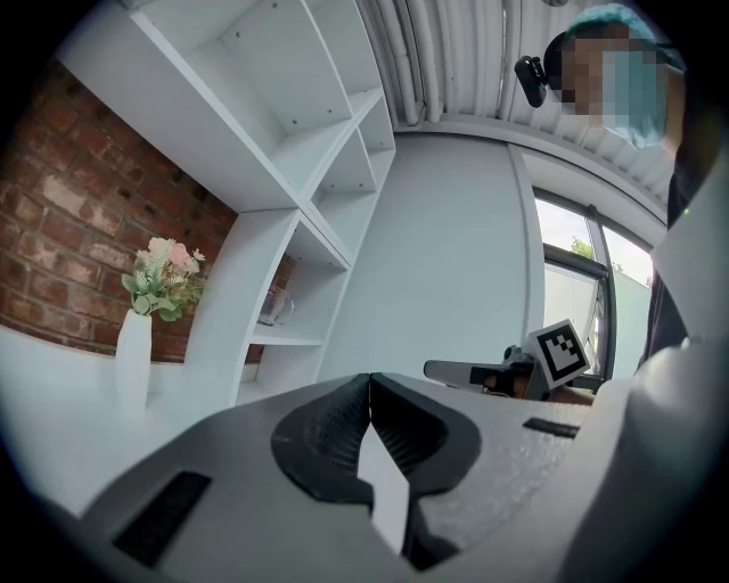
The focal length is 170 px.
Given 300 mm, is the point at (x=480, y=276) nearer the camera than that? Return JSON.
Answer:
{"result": false}
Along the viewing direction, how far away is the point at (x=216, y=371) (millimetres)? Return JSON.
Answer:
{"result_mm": 246}
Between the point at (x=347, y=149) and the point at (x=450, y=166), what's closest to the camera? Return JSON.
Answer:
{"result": "point at (x=347, y=149)"}
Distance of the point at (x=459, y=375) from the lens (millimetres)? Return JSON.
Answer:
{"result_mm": 173}
